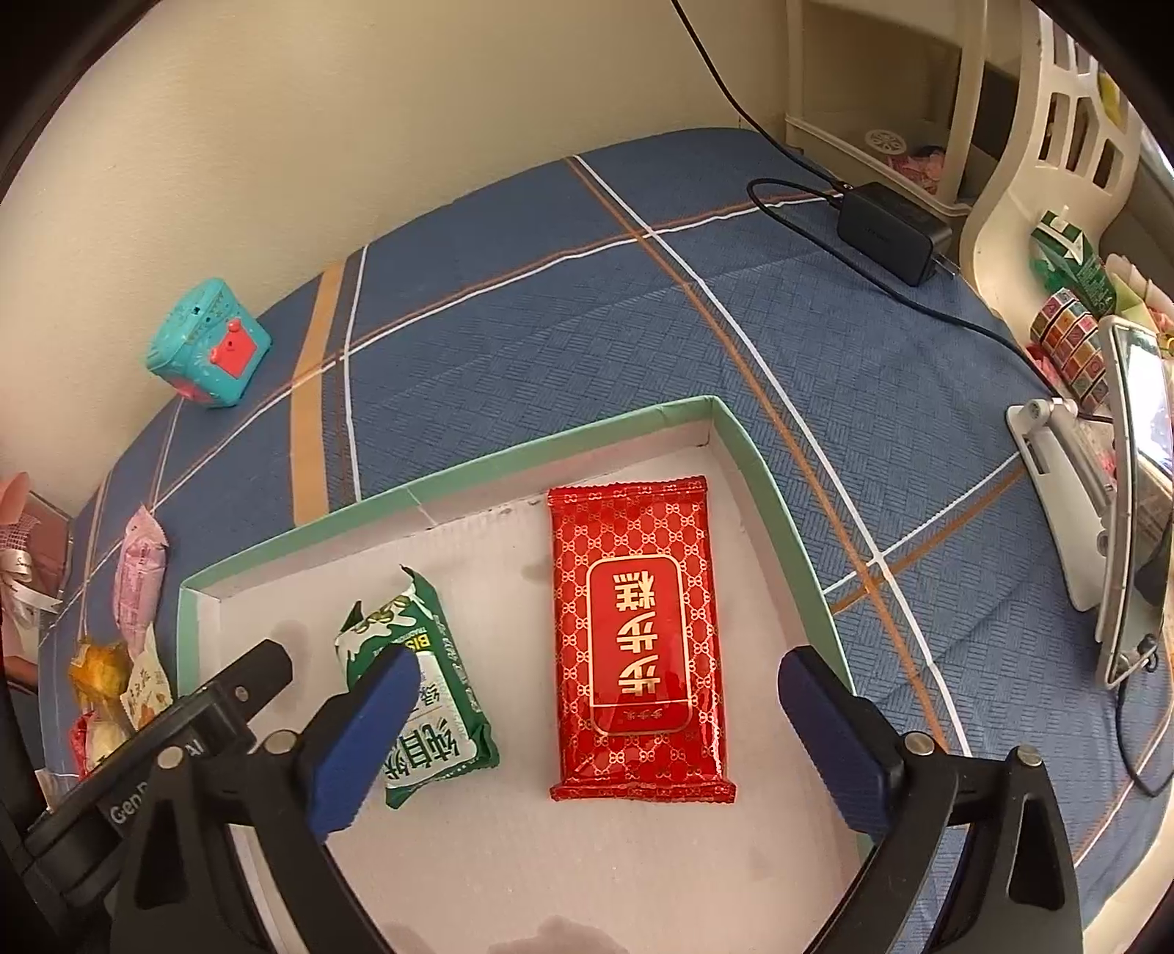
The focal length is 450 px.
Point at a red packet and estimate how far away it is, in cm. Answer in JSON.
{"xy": [637, 671], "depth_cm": 13.7}
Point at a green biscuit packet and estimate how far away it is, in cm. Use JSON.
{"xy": [446, 740], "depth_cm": 12.5}
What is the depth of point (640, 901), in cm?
11.5
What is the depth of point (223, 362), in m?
0.237
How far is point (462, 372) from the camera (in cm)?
21.2
